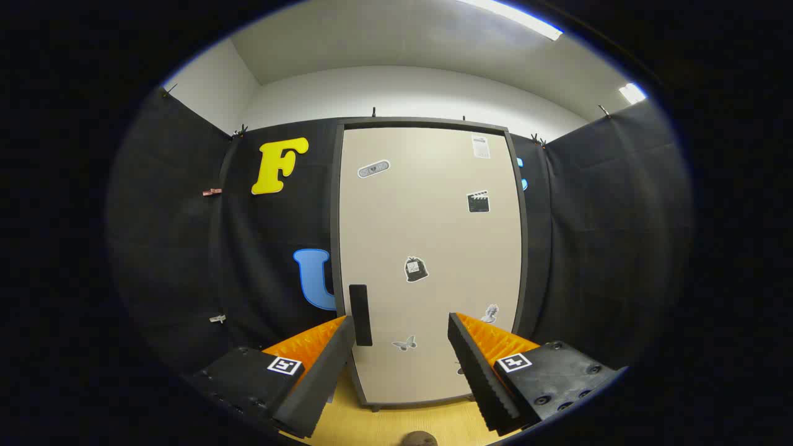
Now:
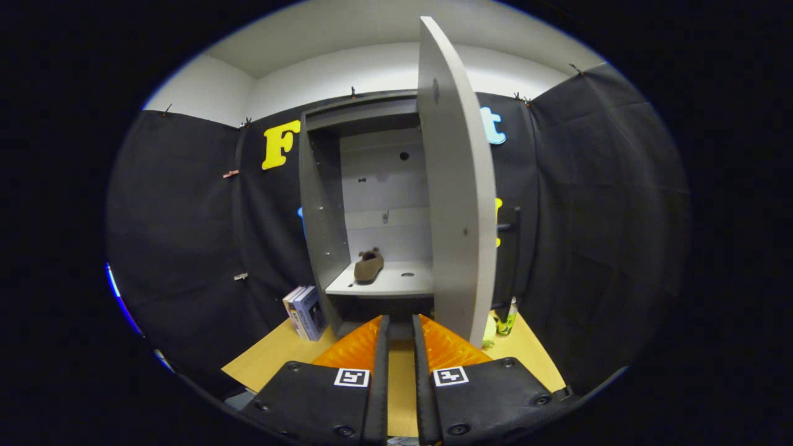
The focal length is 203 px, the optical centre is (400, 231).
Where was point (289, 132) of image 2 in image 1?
[291, 151]
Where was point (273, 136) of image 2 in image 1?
[271, 153]
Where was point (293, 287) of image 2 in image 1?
[282, 333]
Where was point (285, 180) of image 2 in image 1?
[279, 210]
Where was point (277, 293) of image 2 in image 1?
[261, 342]
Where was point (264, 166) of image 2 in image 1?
[254, 189]
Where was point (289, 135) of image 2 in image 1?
[290, 155]
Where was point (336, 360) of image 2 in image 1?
on the gripper
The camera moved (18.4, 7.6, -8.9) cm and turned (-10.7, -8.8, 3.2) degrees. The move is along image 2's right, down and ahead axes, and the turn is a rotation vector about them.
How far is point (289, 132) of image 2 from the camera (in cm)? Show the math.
In image 1: (291, 151)
Lens distortion: too large to triangulate
Depth ≈ 87.3 cm
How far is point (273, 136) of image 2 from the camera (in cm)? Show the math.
In image 1: (271, 153)
Lens distortion: too large to triangulate
Depth ≈ 87.5 cm
